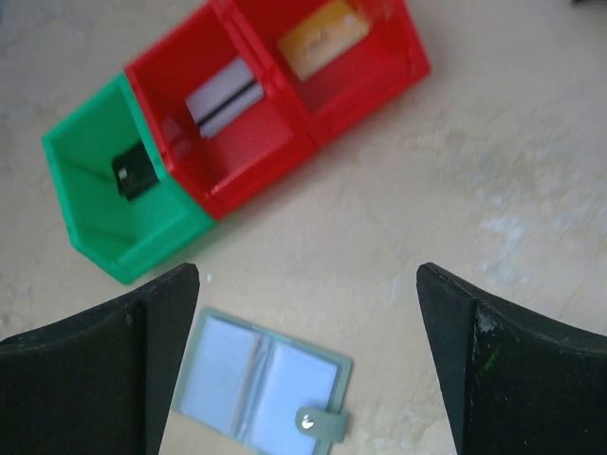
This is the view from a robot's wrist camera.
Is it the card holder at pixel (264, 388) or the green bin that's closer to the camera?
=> card holder
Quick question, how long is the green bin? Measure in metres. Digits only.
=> 0.184
